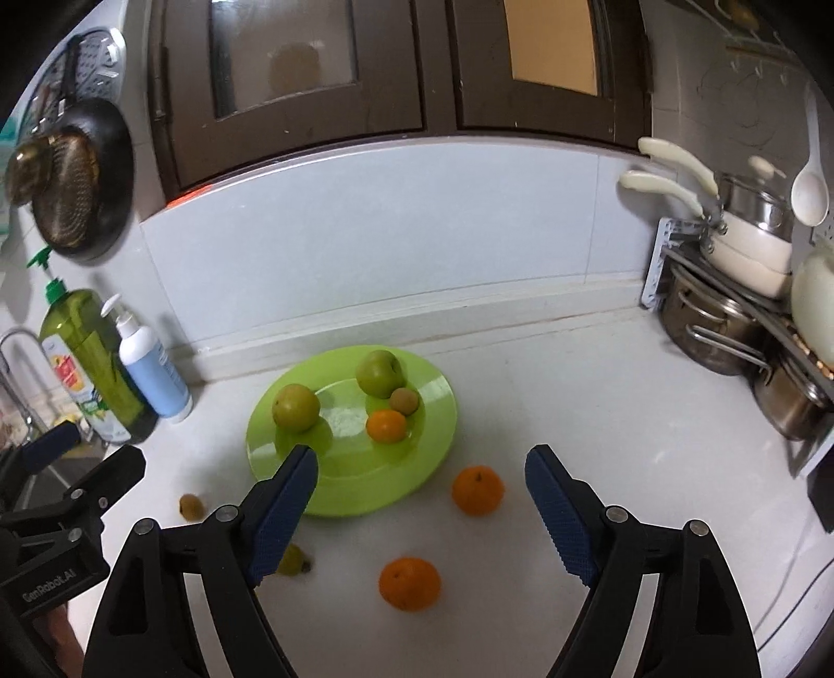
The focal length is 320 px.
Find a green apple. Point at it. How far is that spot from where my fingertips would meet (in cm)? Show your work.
Where the fingertips would meet: at (424, 447), depth ≈ 12.9 cm
Green apple: at (380, 375), depth ≈ 32.3 cm
Forward = object depth − fingertip depth = 32.3 − 12.9 = 19.4 cm
Right of the fingertips ≈ -4.2 cm
Down from the fingertips ≈ -2.0 cm
Total distance = √(forward² + right² + down²) = √(19.4² + (-4.2)² + (-2.0)²) = 19.9 cm
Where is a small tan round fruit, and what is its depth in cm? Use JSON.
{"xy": [404, 399], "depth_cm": 31.6}
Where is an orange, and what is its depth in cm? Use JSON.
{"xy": [409, 582], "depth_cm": 17.3}
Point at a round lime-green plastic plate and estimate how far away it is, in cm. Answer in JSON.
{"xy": [363, 476], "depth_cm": 26.9}
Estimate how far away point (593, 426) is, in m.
0.297
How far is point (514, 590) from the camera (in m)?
0.186
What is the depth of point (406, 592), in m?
0.169
